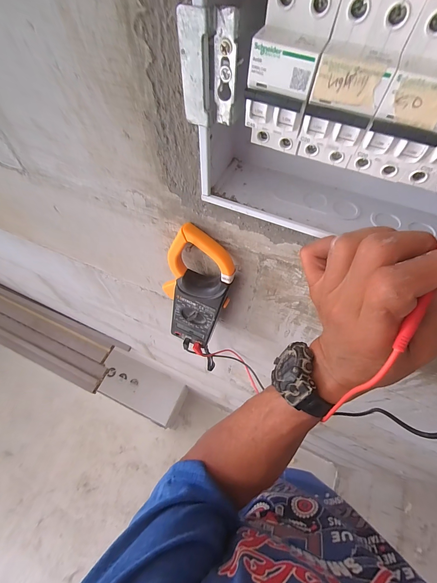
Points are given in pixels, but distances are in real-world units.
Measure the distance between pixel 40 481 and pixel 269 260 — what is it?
1.692 metres

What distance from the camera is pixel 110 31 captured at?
0.164m

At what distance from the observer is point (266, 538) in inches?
10.41

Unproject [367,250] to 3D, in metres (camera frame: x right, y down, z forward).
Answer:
(0.093, -0.026, 0.162)

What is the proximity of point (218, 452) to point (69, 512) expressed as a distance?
1459 mm

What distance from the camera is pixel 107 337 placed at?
104.2 centimetres

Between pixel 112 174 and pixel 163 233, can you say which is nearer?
pixel 112 174

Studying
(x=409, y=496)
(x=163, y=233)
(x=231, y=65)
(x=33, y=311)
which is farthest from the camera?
(x=33, y=311)

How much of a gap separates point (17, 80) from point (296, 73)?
237 millimetres

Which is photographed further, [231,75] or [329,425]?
[329,425]

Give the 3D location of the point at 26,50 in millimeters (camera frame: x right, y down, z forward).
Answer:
(-144, -181, 196)

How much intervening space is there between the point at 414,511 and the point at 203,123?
1.136 m

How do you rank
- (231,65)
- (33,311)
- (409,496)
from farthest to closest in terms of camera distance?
(33,311)
(409,496)
(231,65)

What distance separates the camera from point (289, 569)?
0.222m

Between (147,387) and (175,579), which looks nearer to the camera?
(175,579)

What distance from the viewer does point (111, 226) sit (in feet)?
1.187

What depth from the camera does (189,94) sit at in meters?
0.171

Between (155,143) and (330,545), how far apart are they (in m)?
0.468

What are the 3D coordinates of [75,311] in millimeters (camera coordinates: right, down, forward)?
(-518, 73, 940)

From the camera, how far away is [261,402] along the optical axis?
0.956 feet

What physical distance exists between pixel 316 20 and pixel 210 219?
6.18 inches

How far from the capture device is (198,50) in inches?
5.87

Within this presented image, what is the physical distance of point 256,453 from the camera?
0.917ft
